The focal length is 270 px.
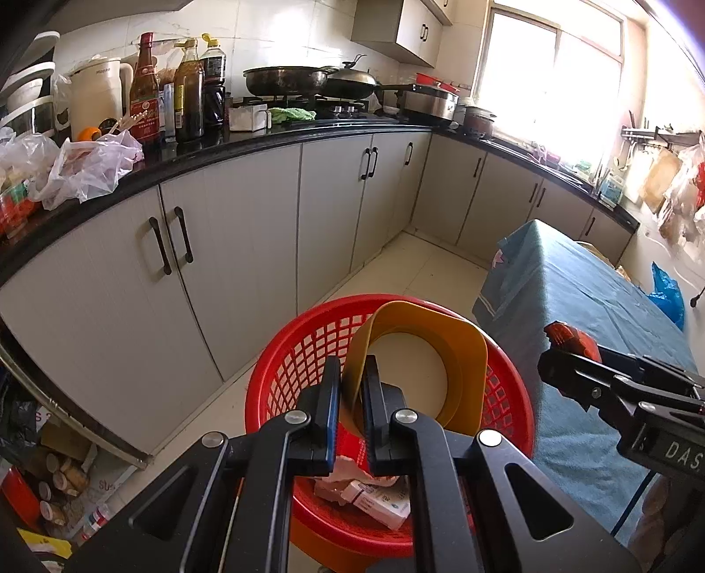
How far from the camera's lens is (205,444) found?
0.062m

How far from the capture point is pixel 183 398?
0.650 metres

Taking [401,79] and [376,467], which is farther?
[401,79]

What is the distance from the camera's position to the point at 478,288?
148.9 centimetres

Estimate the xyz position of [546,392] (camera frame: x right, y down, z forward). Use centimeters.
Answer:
(17.2, 8.7, 18.1)

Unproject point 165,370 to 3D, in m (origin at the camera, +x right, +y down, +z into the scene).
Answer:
(-0.470, 0.195, 0.554)

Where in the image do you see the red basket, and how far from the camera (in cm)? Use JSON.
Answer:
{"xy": [291, 370], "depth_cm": 21.3}

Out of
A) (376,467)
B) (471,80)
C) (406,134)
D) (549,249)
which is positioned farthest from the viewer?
(471,80)

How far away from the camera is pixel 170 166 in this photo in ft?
1.177

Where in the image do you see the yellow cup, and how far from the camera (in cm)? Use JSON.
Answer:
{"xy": [423, 353], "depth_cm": 13.6}

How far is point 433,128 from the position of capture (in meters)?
1.360

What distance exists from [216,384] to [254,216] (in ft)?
1.804

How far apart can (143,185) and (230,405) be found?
29.15 inches

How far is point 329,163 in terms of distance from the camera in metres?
0.766

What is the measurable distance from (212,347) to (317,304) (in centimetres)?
54.6

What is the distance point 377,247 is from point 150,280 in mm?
1227

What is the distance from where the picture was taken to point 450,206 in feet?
5.188

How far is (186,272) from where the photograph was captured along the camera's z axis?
0.510m

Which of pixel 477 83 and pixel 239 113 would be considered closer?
pixel 239 113
